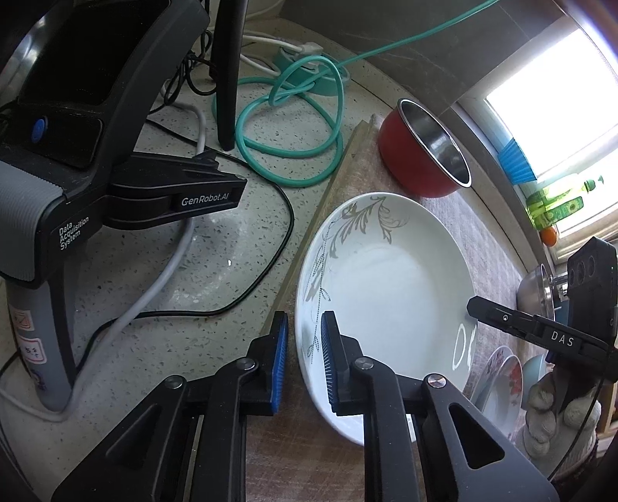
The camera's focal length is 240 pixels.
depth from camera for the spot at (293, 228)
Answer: 190 mm.
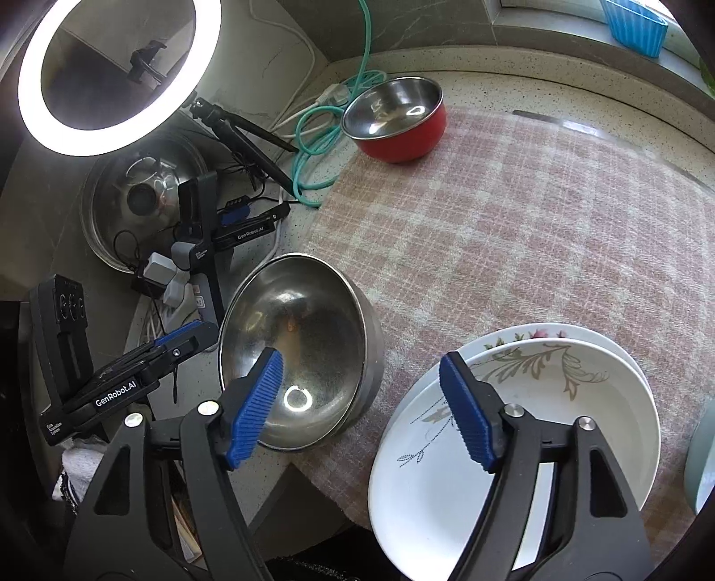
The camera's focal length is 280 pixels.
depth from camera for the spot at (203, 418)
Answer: 66 mm.
